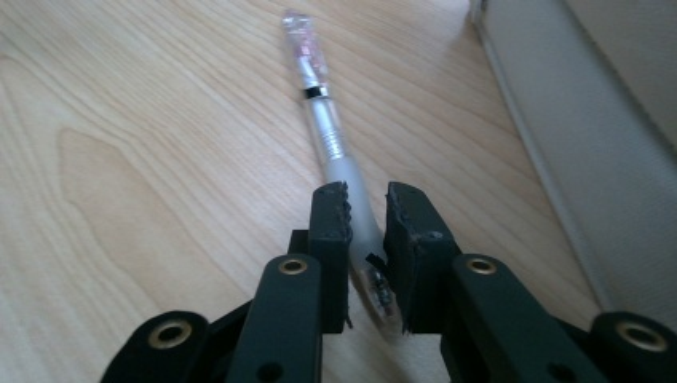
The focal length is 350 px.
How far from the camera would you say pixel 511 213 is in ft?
0.396

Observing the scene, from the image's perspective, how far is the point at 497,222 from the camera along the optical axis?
119 mm

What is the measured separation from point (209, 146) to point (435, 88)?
0.098 meters

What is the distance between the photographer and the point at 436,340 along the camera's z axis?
0.084m

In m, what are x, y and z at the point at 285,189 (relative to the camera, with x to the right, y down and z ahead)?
(-0.018, -0.001, 0.121)

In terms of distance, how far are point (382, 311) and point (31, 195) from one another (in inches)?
4.77

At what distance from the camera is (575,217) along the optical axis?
0.363ft

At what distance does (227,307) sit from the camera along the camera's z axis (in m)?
0.099

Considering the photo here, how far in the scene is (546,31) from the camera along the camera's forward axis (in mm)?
112

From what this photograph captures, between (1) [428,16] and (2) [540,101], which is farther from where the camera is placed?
(1) [428,16]

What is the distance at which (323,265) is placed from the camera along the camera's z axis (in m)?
0.075

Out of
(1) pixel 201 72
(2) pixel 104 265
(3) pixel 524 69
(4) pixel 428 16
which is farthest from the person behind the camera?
(4) pixel 428 16

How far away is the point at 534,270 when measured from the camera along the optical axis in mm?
110

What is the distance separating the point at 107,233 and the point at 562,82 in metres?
0.151

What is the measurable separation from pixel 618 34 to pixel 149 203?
13.9 cm

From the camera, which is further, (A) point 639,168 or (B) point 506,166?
(B) point 506,166

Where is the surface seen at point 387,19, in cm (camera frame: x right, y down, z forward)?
(2.6, -8.9, 18.0)

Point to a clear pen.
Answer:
(332, 139)
